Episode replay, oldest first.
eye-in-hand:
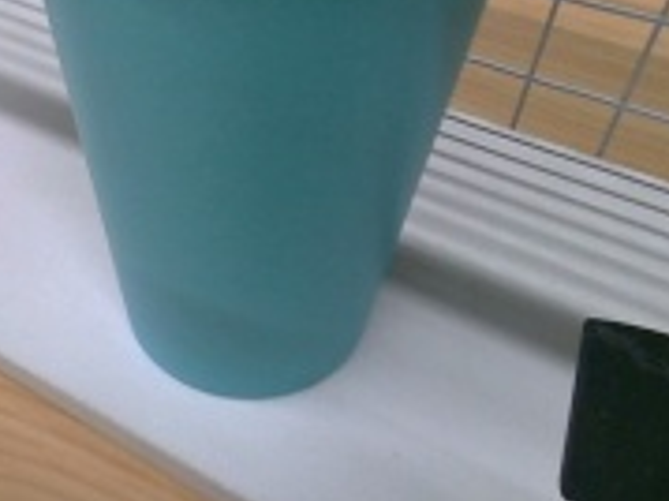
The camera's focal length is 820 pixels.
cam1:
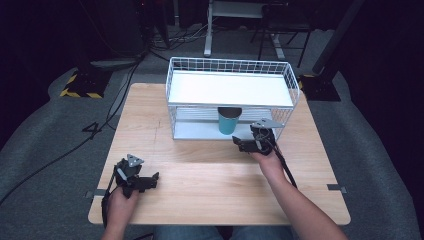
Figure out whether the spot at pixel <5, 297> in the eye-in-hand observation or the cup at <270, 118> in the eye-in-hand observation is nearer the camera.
cup at <270, 118> in the eye-in-hand observation

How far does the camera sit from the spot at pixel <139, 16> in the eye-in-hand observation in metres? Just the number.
0.116

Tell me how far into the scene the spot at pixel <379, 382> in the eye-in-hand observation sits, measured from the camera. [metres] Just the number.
0.200

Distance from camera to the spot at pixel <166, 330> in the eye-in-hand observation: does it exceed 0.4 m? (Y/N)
N

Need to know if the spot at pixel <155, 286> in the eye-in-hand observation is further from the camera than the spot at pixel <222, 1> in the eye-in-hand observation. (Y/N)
Y

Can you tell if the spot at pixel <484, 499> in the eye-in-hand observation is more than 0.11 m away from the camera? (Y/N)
Y

